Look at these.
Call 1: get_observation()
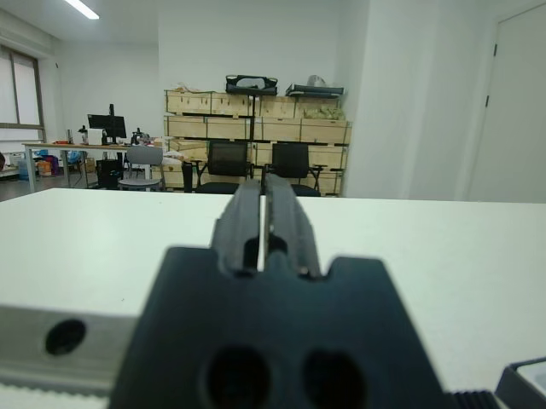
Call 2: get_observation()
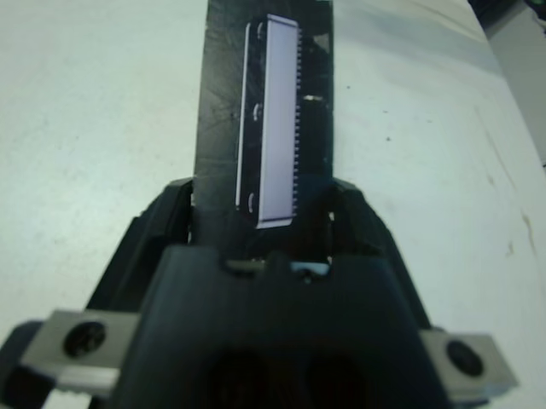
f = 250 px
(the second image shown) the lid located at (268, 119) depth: 11 cm.
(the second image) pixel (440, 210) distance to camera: 17 cm.
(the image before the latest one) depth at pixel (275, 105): 280 cm.
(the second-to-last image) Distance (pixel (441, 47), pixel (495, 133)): 86 cm.
